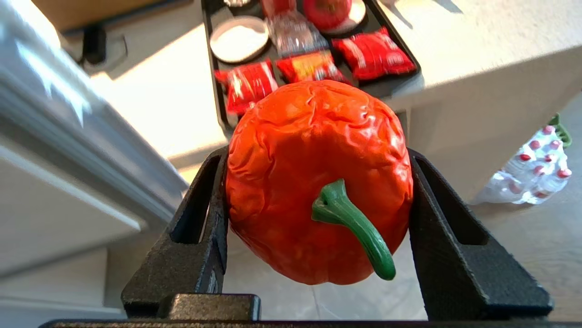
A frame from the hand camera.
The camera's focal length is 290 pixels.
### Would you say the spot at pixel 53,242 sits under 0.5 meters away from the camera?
Yes

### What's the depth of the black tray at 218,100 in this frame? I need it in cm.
47.9 centimeters

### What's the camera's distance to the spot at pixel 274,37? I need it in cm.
51.3 centimeters

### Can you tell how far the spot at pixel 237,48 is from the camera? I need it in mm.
522 millimeters

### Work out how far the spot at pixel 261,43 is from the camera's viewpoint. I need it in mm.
519 millimeters

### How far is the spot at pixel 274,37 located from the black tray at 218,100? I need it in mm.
152 millimeters

